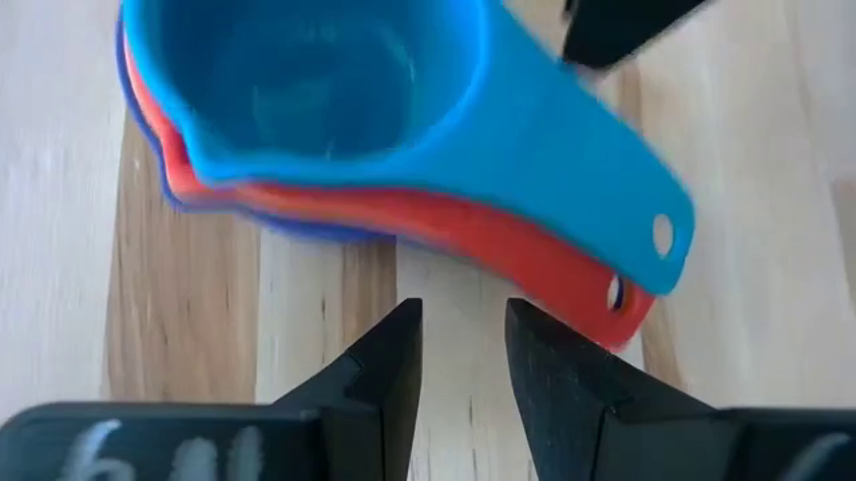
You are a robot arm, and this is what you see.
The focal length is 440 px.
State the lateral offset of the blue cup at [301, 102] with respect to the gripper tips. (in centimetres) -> About 4.5 cm left, I think.
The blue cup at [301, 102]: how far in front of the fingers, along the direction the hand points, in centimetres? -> Around 2.5 cm to go.
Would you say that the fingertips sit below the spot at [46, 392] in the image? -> No.
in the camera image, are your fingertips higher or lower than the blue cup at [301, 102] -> In the camera image, the fingertips appear lower than the blue cup at [301, 102].
